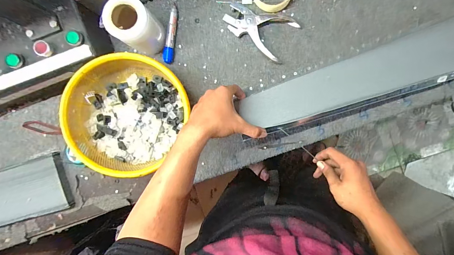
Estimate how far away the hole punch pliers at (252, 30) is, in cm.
52.7
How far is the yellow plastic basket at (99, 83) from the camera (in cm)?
49.1
